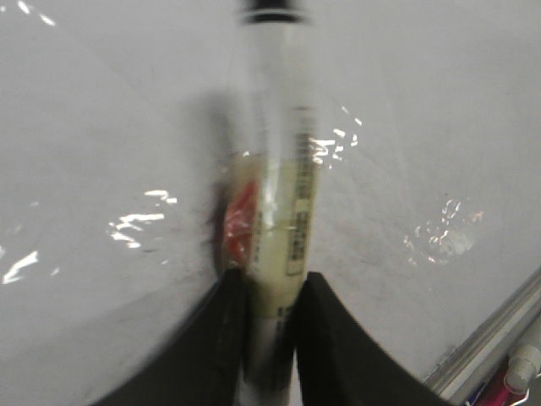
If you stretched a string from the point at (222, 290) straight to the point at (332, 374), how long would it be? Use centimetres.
3.7cm
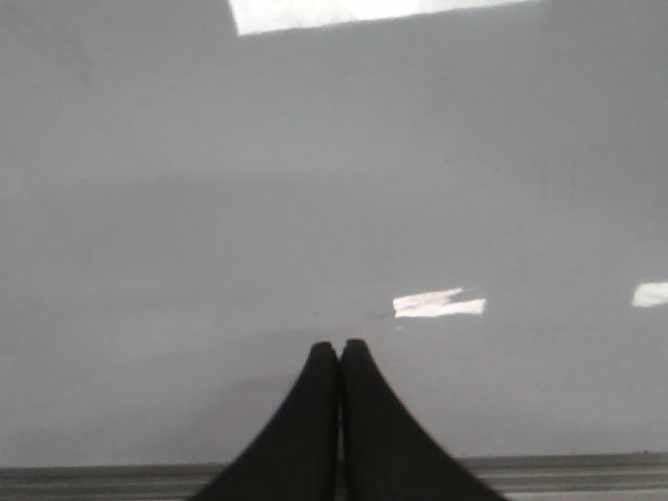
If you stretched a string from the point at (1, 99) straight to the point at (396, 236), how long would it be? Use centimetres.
12.6cm
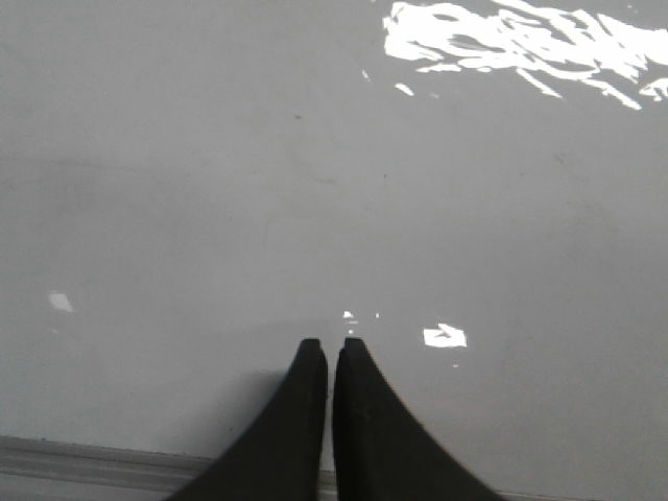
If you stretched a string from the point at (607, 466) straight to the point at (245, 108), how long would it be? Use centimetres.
14.3cm
